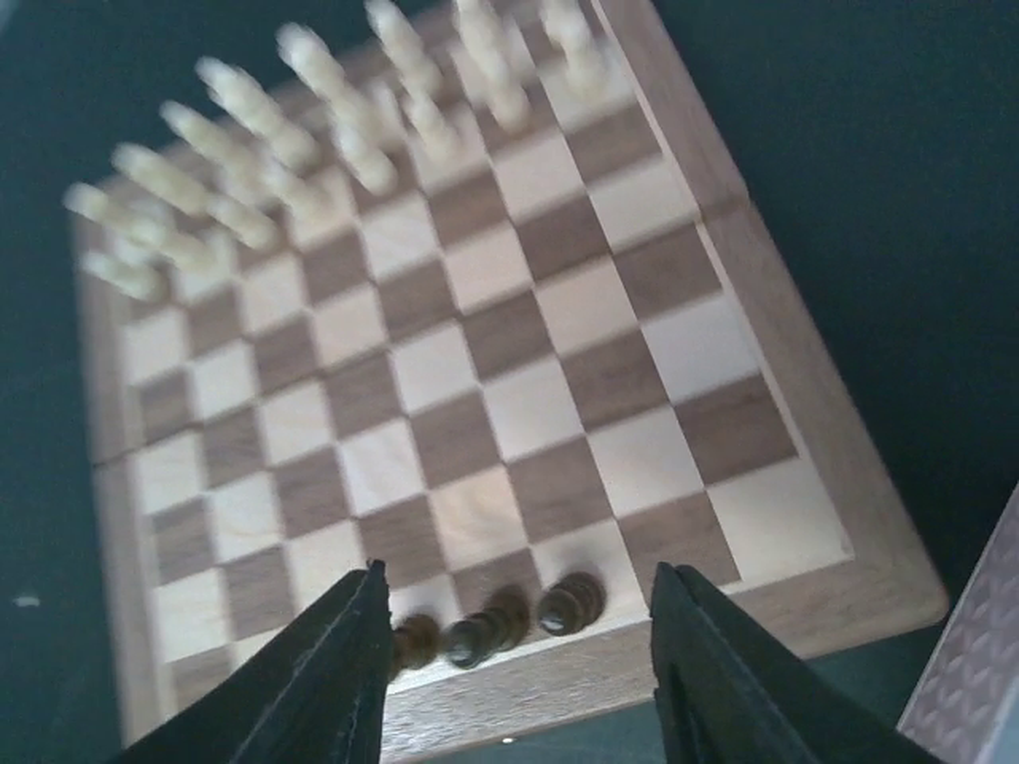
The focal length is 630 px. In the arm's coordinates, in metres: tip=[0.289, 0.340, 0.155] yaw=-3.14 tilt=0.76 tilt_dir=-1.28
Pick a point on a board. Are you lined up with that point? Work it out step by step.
Board: pixel (529, 366)
Where the gripper would land if lowered vertically: (612, 577)
Offset right in the image ≈ -0.026 m
Offset up in the image ≈ 0.072 m
Image right, in the arm's axes = (cos(yaw), sin(yaw)) = (cos(-3.14), sin(-3.14)) = (-1.000, -0.002)
Image up, in the arm's axes = (-sin(yaw), cos(yaw)) = (0.002, -1.000)
Move = offset right × image right + offset up × image up = -0.026 × (-1.000, -0.002) + 0.072 × (0.002, -1.000) = (0.026, -0.072) m
Goal = tip + move = (0.289, 0.340) + (0.026, -0.072) = (0.315, 0.268) m
Length of the move = √(0.026² + (-0.072)²) = 0.077 m
Lined up (within 0.02 m)? 0.077 ≥ 0.02, so no
